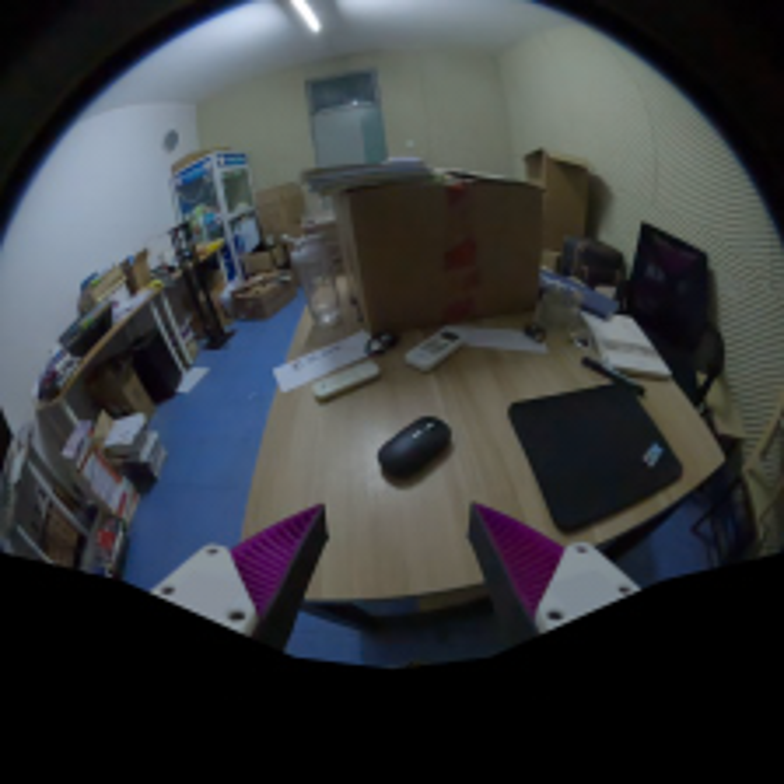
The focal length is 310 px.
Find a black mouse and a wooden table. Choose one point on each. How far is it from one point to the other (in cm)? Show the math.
Black mouse: pixel (414, 446), depth ≈ 36.6 cm
Wooden table: pixel (351, 491), depth ≈ 35.9 cm
Difference in the image plane ≈ 9.5 cm
Depth difference = 36.6 - 35.9 = 0.7 cm
Total distance = sqrt(difference in the image plane^2 + depth difference^2) = sqrt(9.5^2 + 0.7^2) = 9.5 cm
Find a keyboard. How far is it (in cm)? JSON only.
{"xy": [348, 383], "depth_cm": 50.8}
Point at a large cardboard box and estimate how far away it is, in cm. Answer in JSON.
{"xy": [435, 246], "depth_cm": 52.6}
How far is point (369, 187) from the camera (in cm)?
44.1
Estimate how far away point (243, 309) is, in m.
2.54
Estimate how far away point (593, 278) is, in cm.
155.0
